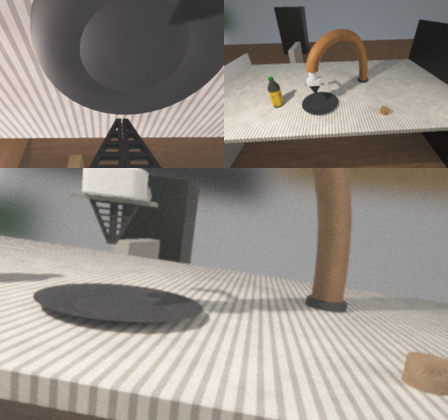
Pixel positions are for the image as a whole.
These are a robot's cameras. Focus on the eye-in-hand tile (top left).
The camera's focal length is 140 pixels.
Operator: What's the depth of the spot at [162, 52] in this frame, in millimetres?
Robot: It's 186 mm away.
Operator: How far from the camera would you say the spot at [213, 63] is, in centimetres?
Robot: Approximately 18.9 cm.
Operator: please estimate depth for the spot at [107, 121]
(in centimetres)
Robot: Close to 30.6 cm.
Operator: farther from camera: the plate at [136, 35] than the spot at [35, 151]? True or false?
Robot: false
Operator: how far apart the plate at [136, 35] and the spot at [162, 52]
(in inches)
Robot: approx 1.7 in
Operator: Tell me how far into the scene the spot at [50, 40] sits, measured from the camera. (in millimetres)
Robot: Around 164 mm.
